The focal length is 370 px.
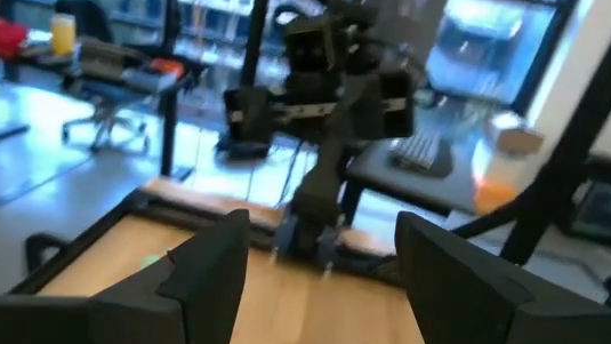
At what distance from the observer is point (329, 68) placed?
36.7 cm

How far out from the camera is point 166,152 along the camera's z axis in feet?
7.935

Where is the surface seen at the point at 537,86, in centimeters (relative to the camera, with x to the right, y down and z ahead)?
(202.7, -75.3, 327.9)

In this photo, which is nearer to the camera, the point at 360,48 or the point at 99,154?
the point at 360,48

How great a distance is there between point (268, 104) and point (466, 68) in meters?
3.485

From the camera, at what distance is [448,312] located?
78 millimetres

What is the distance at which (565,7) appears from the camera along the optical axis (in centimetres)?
307.5

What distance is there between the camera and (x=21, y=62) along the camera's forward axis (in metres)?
1.898

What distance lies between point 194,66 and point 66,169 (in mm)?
1178

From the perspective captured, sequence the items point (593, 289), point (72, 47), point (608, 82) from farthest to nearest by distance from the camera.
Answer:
point (593, 289)
point (72, 47)
point (608, 82)

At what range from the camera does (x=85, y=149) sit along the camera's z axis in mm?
2862

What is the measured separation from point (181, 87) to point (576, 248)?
10.726ft

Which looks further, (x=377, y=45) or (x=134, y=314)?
(x=377, y=45)

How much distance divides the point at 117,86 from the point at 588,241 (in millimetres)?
3806

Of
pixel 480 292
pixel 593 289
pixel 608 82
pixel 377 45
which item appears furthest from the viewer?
pixel 593 289

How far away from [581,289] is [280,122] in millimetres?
2959

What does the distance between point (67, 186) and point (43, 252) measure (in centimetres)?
207.8

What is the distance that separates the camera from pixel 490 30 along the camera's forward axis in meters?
3.263

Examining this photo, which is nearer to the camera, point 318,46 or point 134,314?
point 134,314

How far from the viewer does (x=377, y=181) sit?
1.043 meters

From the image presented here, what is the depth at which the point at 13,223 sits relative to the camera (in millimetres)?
1910

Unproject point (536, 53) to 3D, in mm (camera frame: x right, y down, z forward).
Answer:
(2020, -1044, 3274)

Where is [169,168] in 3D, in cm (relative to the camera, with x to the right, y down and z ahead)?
(-93.4, -2.4, 248.7)
